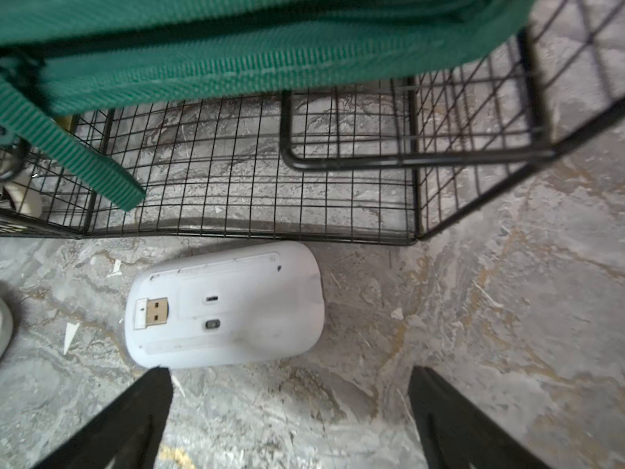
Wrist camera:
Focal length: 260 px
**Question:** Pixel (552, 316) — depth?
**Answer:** approx. 5.5 inches

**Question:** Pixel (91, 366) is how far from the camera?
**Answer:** approx. 6.2 inches

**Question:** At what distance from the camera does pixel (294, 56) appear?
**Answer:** approx. 2.6 inches

